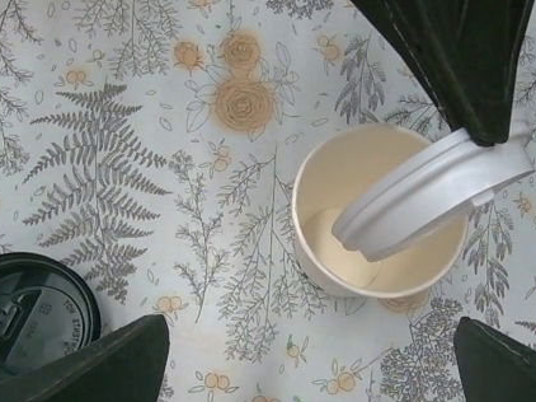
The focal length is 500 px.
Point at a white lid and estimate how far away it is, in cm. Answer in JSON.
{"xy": [455, 176], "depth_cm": 17.1}
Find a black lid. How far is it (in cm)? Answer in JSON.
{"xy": [17, 312], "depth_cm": 31.7}
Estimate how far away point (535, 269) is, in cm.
36.1
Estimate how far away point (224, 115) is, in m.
0.360
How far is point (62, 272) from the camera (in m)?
0.319
